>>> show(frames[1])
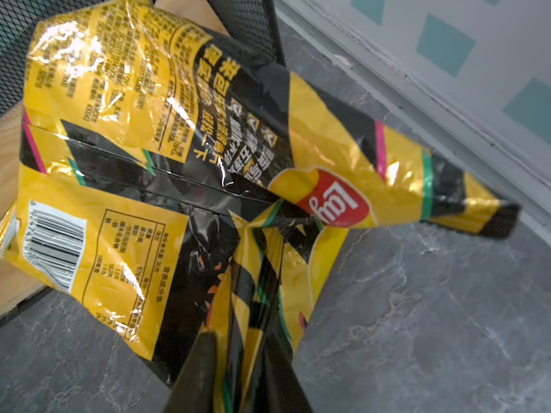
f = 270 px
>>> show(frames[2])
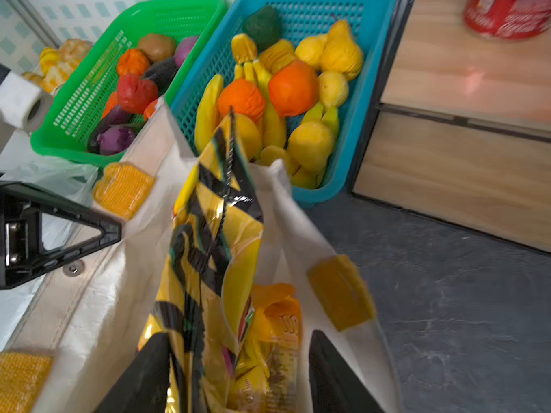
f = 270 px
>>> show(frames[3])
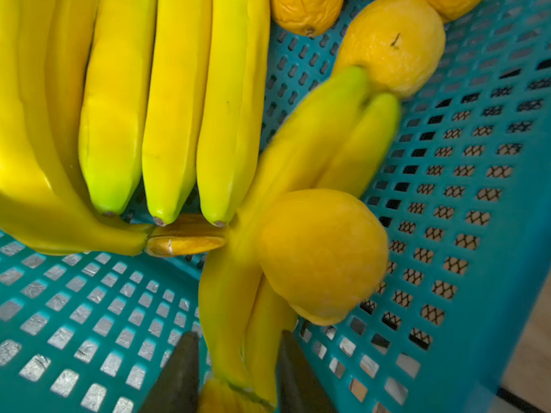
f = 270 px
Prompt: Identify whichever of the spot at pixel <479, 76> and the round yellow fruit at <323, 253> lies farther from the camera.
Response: The spot at pixel <479, 76>

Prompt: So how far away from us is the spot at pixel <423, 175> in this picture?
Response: Approximately 0.156 m

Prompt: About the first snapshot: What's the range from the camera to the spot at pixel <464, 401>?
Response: Approximately 0.127 m

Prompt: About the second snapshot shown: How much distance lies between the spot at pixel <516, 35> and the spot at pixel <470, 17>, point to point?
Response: Approximately 0.038 m

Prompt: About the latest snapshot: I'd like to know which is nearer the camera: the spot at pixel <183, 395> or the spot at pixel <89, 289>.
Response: The spot at pixel <183, 395>

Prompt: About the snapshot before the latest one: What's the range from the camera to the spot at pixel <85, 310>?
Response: Approximately 0.202 m

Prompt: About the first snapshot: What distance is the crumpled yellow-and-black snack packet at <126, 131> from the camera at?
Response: Approximately 0.109 m

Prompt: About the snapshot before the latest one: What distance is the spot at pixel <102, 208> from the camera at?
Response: Approximately 0.205 m

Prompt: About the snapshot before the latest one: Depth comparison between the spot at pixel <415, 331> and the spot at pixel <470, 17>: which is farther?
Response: The spot at pixel <415, 331>

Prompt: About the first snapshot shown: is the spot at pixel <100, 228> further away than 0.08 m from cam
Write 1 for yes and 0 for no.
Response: 1

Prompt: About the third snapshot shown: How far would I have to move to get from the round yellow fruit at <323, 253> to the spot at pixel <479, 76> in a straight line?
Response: Approximately 0.130 m

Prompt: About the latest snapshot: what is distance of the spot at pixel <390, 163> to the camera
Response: Approximately 0.178 m

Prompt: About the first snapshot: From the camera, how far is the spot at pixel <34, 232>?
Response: Approximately 0.115 m

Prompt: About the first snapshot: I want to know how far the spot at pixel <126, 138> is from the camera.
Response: Approximately 0.110 m

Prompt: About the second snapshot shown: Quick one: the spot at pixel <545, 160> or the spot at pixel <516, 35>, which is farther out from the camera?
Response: The spot at pixel <545, 160>

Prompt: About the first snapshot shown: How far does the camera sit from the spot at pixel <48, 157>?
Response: Approximately 0.109 m

